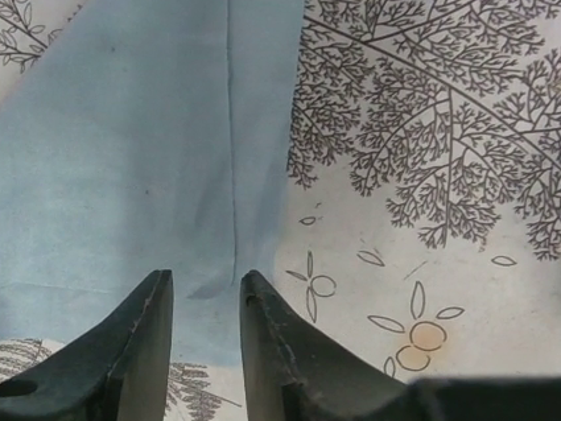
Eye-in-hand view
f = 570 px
The surface at x=514, y=159 has a depth from the camera of one hundred forty-five millimetres.
Relative to the camera, the surface at x=66, y=120 sits at a depth of one hundred forty-nine millimetres.
From where the picture was taken, the surface at x=371, y=61 is about one hundred forty millimetres away.
